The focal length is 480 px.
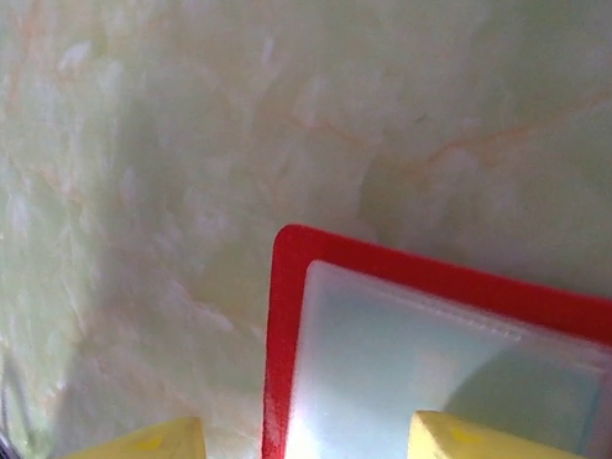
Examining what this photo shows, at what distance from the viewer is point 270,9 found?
0.403 ft

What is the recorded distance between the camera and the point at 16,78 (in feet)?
0.78

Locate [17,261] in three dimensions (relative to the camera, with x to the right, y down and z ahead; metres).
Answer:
(-0.167, 0.019, 0.273)

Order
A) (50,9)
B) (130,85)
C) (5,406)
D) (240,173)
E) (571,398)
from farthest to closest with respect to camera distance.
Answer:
(5,406)
(50,9)
(130,85)
(240,173)
(571,398)

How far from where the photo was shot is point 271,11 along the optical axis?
0.402 ft

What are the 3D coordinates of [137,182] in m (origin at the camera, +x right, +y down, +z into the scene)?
(-0.061, -0.017, 0.175)

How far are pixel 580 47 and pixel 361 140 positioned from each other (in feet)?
0.15

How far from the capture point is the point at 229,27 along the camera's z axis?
13.3 centimetres

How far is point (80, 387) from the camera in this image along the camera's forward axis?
238 mm

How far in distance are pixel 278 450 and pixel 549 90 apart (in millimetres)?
106

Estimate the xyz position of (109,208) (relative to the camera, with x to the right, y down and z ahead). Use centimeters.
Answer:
(-7.9, -0.8, 19.2)

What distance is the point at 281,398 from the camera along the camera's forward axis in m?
0.12

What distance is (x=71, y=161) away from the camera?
20.9cm

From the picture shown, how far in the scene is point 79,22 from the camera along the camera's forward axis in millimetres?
188

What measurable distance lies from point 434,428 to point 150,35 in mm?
144

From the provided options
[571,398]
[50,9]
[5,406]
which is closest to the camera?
[571,398]

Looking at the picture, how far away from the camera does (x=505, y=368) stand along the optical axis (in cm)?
8.4

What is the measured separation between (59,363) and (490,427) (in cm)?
23.8

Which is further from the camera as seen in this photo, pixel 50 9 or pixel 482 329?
pixel 50 9

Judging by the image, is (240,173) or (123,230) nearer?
(240,173)

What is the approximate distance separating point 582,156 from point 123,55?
15.1 cm

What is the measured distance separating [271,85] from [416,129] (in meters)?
0.04
